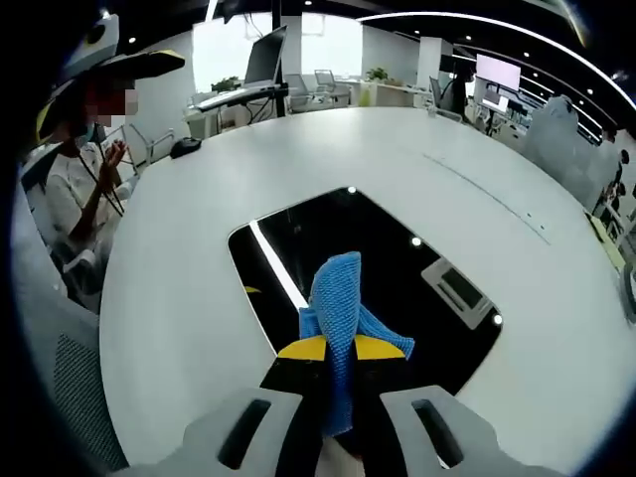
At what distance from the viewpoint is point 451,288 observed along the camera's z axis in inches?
5.92

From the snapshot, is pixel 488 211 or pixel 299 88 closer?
pixel 488 211

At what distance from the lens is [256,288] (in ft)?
0.507

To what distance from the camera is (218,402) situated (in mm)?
94

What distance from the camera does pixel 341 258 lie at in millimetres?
125

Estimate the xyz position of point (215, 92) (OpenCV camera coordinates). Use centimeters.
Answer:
(-136.9, -178.5, 172.2)

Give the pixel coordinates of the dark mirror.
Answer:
(397, 269)

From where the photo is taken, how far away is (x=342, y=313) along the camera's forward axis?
4.16 inches

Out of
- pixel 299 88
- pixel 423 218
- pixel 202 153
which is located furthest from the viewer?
pixel 299 88

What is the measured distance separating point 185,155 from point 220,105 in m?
0.204

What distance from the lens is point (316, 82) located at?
3.082 metres

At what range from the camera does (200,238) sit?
19.9 centimetres

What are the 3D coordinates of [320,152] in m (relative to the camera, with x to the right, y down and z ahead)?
(-0.018, -0.160, 0.344)

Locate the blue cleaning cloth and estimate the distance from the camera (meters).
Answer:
(338, 308), 0.107 meters

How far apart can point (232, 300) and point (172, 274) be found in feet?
0.271

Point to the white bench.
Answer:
(179, 258)

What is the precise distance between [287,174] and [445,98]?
2.222m

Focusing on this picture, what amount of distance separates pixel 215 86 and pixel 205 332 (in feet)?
9.761

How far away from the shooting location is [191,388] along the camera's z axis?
97 mm

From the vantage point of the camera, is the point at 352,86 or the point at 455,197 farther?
the point at 352,86
